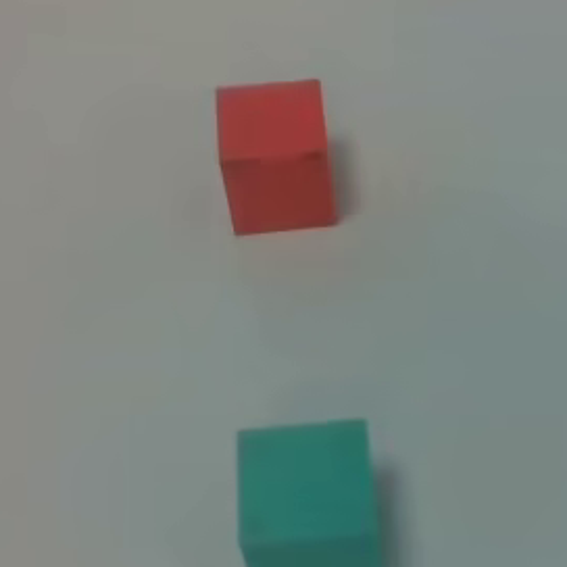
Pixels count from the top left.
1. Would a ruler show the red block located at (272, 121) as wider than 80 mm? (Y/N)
N
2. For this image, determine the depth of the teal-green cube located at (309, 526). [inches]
13.8 in
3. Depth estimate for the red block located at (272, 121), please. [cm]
45.3 cm
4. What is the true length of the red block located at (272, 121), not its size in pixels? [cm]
5.3 cm
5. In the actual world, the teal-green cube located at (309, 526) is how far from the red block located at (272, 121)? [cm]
16.9 cm
